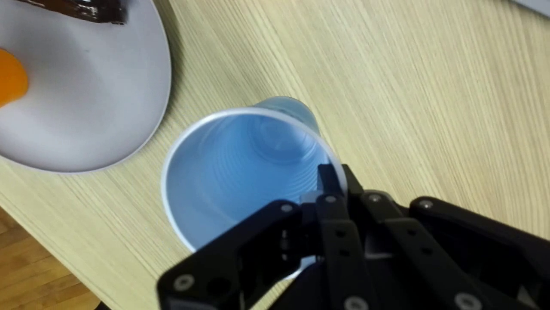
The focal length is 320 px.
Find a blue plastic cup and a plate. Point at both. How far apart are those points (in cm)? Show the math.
Blue plastic cup: at (245, 157), depth ≈ 23.3 cm
Plate: at (83, 121), depth ≈ 35.4 cm
Difference across the image ≈ 19.8 cm
Depth difference = 35.4 - 23.3 = 12.1 cm
Straight-line distance = sqrt(difference across the image^2 + depth difference^2) = sqrt(19.8^2 + 12.1^2) = 23.2 cm
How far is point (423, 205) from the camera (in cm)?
12.1
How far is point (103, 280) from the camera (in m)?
0.435
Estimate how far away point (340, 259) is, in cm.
8.8
